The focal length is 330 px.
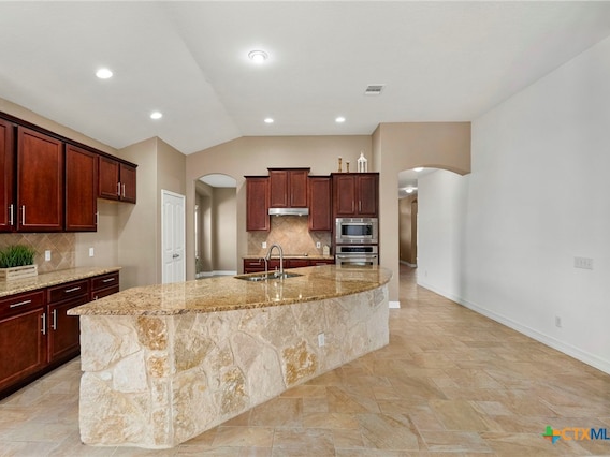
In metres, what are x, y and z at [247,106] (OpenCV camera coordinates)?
(-0.85, -1.79, 4.81)

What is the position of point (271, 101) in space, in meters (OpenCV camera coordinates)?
(-0.48, -1.79, 4.62)

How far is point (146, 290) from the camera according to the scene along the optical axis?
8.05 feet

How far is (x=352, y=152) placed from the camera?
20.6 ft

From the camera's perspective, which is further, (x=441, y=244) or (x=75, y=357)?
(x=441, y=244)

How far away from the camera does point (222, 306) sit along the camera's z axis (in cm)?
199

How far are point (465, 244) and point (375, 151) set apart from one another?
87.7 inches

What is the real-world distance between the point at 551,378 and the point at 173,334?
331cm

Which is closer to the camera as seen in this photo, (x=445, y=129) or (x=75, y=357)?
(x=75, y=357)

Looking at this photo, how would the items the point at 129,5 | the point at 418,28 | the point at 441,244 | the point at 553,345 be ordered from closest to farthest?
the point at 129,5, the point at 418,28, the point at 553,345, the point at 441,244

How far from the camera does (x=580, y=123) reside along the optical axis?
347 centimetres

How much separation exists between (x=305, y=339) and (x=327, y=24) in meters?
2.76

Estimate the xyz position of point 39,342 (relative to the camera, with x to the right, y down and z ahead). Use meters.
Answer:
(-2.39, 1.03, 2.85)

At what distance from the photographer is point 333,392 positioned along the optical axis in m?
2.74

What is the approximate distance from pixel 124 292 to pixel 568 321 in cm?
438

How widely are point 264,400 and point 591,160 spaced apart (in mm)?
3796

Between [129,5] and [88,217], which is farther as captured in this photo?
[88,217]

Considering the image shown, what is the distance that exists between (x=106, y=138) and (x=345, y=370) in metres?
4.38

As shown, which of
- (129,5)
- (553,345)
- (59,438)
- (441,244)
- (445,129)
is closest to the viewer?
(59,438)

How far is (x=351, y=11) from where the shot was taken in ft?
9.05

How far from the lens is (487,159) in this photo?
16.8ft

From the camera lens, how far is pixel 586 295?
3.44 metres

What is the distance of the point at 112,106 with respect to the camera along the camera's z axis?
3.89 m
